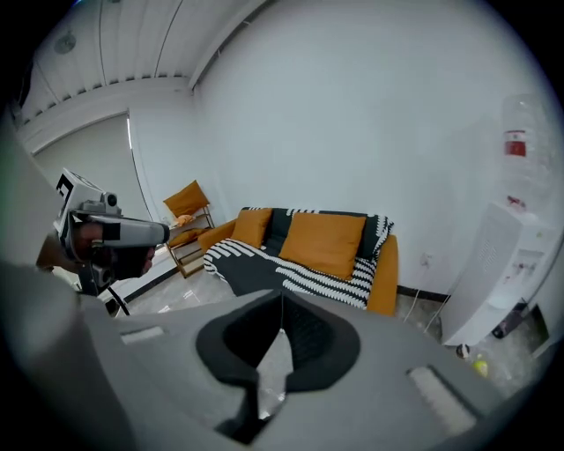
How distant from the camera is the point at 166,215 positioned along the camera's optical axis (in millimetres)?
1396

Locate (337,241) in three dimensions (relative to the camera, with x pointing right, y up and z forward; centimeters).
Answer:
(32.7, -10.2, 73.7)

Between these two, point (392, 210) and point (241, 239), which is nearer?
point (392, 210)

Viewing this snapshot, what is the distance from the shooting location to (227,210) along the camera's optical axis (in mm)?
1750

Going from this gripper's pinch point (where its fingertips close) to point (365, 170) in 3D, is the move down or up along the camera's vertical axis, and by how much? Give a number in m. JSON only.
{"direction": "up", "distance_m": 0.368}

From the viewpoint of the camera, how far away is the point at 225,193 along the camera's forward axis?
5.326 ft

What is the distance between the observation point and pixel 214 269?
1.17 metres

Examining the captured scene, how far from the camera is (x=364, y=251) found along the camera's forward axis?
0.79 meters

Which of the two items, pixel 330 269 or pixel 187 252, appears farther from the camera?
pixel 187 252

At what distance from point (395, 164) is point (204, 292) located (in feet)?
6.23

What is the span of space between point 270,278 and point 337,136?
0.96 m

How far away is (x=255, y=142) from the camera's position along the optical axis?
104.3cm

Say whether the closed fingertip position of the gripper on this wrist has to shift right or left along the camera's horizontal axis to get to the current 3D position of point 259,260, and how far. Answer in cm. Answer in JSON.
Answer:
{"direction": "left", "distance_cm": 15.7}

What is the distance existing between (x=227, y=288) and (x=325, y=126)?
1595 millimetres

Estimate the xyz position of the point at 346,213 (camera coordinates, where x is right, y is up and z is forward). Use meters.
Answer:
(0.429, 0.072, 0.825)

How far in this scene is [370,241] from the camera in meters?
0.75

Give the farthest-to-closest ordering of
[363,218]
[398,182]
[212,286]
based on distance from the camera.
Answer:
[212,286] → [363,218] → [398,182]

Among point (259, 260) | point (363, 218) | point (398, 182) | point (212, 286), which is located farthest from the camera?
point (212, 286)

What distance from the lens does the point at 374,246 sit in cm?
74.0

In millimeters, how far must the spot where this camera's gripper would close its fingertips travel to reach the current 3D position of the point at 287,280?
699

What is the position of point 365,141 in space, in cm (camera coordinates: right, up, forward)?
(46.5, 46.5, 59.9)

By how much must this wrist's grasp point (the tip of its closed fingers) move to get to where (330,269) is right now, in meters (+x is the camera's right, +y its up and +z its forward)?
(0.290, -0.206, 0.613)

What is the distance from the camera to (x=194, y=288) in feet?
4.16

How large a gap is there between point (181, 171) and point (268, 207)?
1.34 m

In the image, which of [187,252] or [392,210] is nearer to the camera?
[392,210]

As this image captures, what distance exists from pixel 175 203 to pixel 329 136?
181.2 cm

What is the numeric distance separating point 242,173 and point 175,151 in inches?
42.81
